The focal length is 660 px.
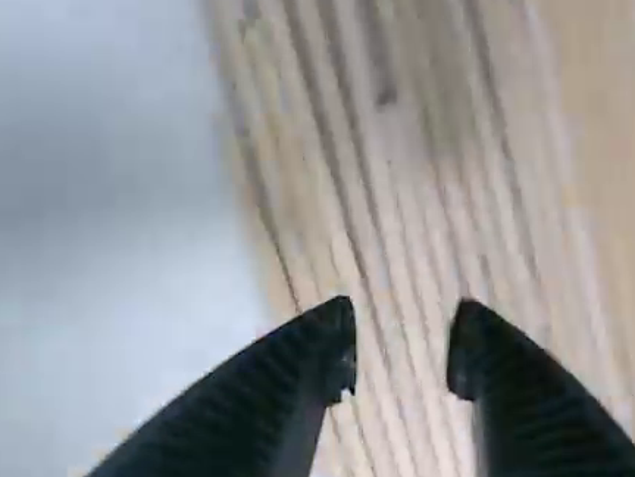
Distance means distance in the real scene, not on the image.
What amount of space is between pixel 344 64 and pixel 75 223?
7.7 centimetres

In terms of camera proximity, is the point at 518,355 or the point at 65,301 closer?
the point at 518,355

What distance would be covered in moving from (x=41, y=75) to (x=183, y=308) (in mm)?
65

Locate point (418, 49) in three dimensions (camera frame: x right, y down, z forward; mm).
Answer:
(26, -49, 169)

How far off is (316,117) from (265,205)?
2.6 centimetres

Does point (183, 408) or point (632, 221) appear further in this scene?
point (632, 221)

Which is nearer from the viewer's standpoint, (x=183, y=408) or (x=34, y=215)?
(x=183, y=408)

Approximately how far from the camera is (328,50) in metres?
0.168

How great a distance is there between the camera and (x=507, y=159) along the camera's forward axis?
0.174 meters

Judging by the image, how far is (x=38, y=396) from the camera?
0.572ft

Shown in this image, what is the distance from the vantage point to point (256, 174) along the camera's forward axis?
17.1 centimetres

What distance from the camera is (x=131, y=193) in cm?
16.9

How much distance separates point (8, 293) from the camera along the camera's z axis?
0.560 ft

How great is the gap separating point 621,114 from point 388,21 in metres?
0.069

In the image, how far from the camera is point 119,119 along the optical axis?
0.546 feet

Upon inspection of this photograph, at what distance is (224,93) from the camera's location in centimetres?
16.7

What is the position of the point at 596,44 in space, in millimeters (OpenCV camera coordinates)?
(75, -53, 172)

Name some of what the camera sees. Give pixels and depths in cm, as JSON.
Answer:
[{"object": "sticks", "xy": [491, 149], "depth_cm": 17.4}]
